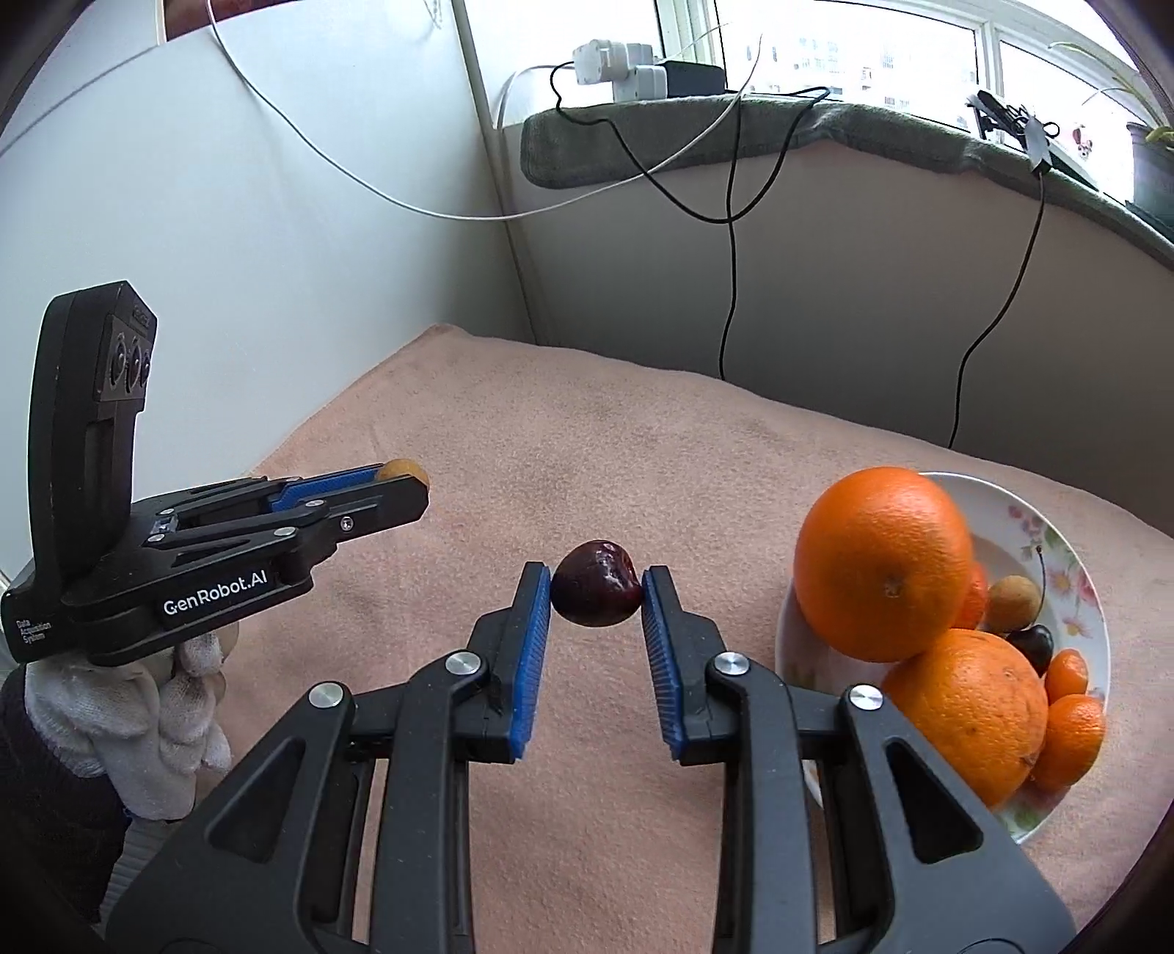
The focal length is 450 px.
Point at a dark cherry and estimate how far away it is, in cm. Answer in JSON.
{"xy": [596, 584], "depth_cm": 11.3}
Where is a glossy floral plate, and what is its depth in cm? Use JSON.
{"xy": [808, 664], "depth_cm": 13.9}
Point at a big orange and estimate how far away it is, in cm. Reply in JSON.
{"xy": [882, 551], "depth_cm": 10.1}
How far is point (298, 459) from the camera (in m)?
0.318
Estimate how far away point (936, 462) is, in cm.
22.0
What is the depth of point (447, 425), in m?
0.315
